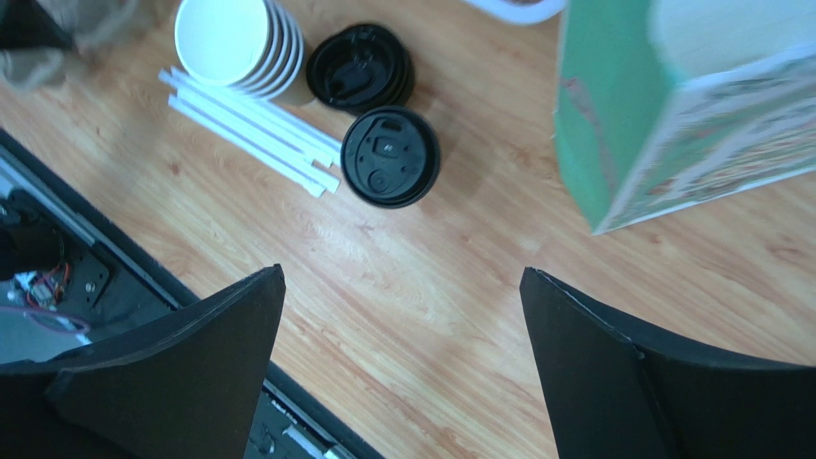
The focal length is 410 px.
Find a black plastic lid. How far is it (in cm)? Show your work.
Location: (389, 153)
Opposite edges: (346, 134), (435, 179)
Size in the image = sqrt((435 - 346)^2 + (179 - 134)^2) = 100 px
Physical size: about 8.5 cm
Depth = focal length * physical size / size in the image = 410 * 8.5 / 100 = 34.9 cm
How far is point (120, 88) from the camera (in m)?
0.531
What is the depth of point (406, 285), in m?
0.456
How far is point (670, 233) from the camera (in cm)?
39.2
